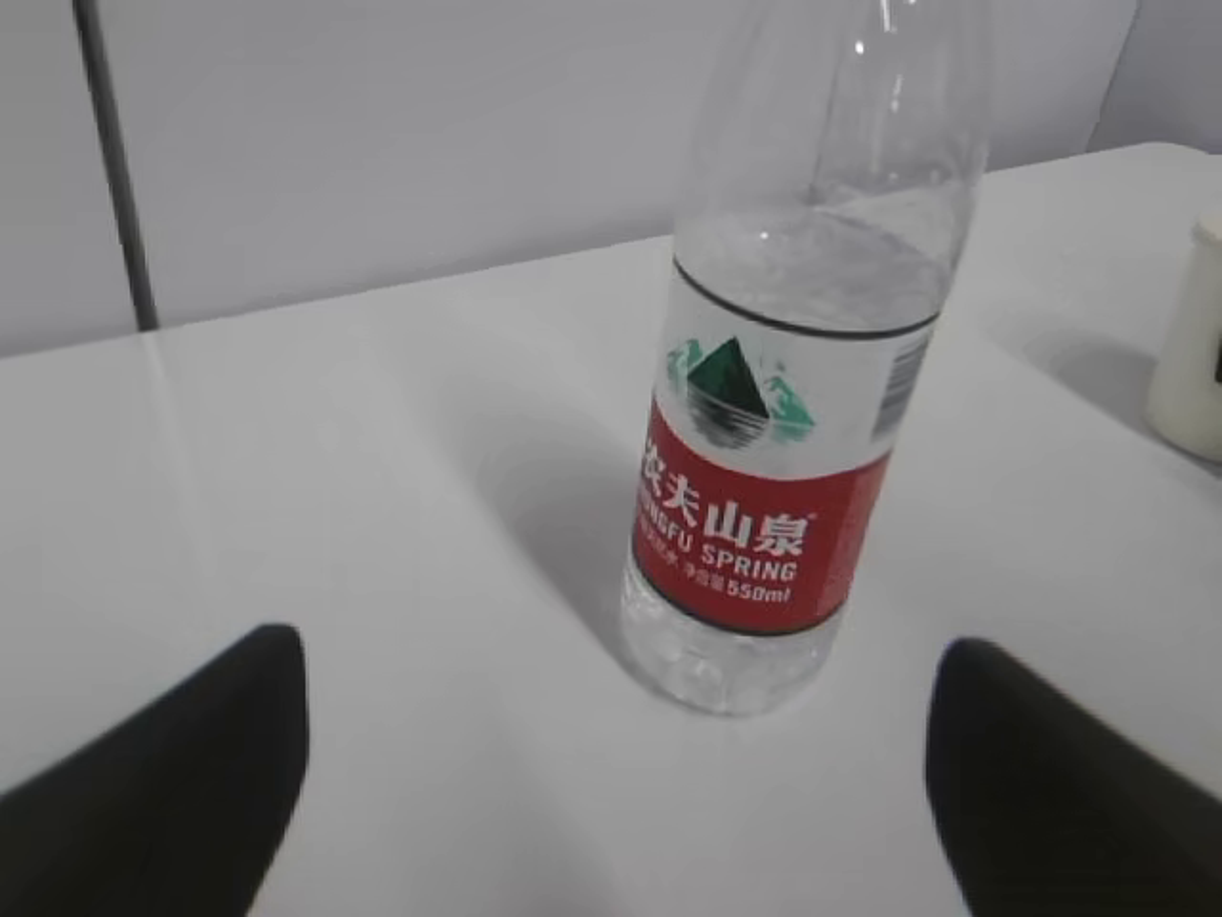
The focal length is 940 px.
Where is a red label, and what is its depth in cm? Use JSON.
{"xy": [757, 554], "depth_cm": 22.3}
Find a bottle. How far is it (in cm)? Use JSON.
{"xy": [829, 199], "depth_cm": 18.7}
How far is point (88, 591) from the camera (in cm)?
27.7
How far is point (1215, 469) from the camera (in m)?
0.38
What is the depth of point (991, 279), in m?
0.52
